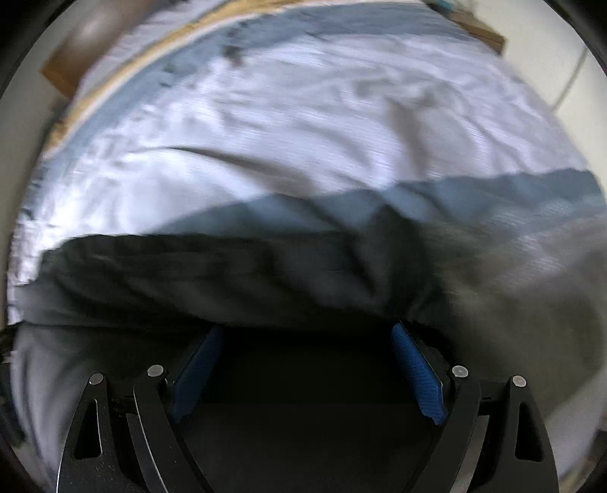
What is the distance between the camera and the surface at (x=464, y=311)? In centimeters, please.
12.2 cm.
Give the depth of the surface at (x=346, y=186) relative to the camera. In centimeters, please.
16.0 cm.
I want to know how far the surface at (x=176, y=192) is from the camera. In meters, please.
0.192 m.
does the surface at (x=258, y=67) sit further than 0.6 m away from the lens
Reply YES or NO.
NO.
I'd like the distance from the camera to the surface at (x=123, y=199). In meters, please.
0.217 m.
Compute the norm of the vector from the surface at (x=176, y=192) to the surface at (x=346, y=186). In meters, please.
0.158 m.
